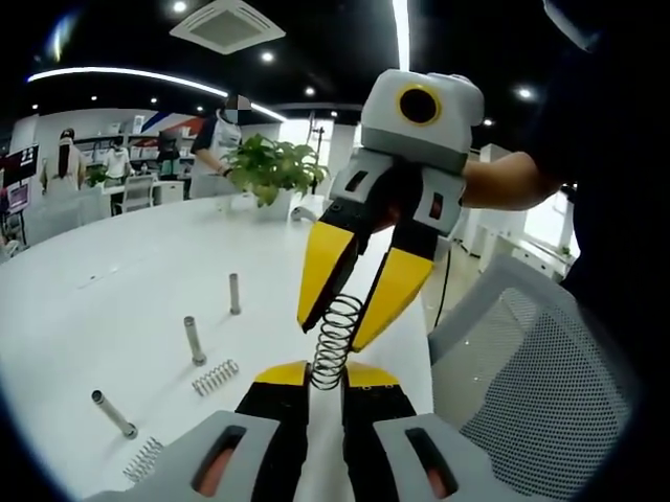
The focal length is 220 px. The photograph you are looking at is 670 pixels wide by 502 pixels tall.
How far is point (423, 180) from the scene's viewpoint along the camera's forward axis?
0.125m

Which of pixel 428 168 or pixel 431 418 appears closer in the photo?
pixel 431 418

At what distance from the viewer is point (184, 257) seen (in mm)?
404

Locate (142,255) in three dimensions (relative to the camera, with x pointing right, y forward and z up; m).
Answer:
(-0.431, 0.367, 0.011)

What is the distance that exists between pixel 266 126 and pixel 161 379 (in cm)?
596.9

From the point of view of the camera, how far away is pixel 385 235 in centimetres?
83.6

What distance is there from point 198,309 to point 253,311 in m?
0.083

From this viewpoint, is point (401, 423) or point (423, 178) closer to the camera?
point (401, 423)

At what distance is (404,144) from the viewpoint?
12.8 cm

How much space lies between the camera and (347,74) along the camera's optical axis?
115.01 inches

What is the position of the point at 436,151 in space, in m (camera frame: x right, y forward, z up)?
(0.068, 0.121, 0.071)

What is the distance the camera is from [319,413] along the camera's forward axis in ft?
0.534

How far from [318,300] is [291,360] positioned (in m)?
0.168

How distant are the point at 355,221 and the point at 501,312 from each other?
0.810 ft

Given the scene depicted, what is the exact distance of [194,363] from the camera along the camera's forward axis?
0.181 m

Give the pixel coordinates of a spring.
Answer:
(333, 346)

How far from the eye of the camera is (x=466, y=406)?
7.04 inches

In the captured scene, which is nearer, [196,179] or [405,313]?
[405,313]
